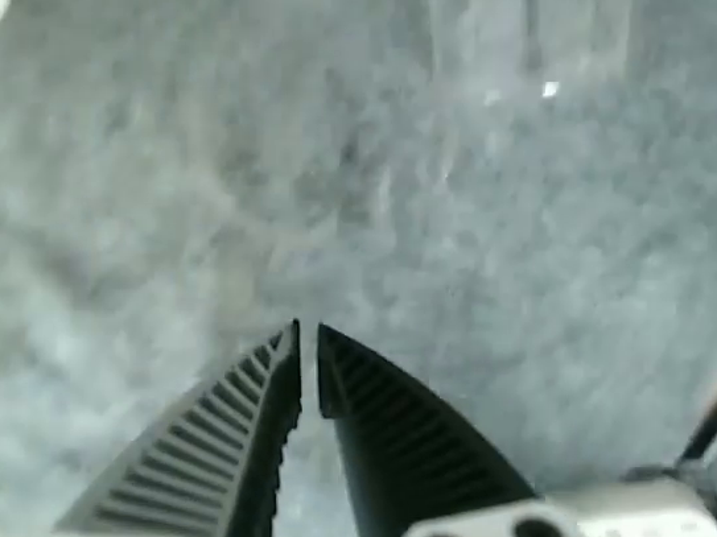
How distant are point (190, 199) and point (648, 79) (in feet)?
0.395

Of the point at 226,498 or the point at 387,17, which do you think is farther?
the point at 387,17

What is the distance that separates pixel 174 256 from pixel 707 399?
159mm

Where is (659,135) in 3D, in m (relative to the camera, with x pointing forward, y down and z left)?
(0.149, -0.033, -0.075)

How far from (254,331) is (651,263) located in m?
0.113

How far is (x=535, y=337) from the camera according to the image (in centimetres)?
17.0

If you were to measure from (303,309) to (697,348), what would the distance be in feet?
0.369

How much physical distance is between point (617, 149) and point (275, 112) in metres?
0.087

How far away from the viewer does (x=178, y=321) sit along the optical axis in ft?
0.574

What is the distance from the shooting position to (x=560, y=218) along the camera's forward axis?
15.8 centimetres

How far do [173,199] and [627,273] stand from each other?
0.411 feet

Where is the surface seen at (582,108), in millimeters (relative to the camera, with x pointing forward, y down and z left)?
(148, -40, -56)

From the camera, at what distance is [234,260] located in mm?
167

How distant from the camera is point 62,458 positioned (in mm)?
195

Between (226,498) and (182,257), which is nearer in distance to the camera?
(226,498)

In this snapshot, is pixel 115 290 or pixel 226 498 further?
pixel 115 290

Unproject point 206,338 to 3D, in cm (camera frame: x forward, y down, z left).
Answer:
(17.7, 2.1, 4.5)

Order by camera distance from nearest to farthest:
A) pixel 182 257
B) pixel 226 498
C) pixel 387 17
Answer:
pixel 226 498, pixel 387 17, pixel 182 257

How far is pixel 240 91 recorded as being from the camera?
0.499 feet

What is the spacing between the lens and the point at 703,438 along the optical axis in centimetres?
17.9

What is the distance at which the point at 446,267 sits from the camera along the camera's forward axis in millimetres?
164

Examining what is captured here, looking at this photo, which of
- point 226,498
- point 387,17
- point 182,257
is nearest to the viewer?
point 226,498

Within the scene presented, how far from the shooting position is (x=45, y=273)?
0.172 m
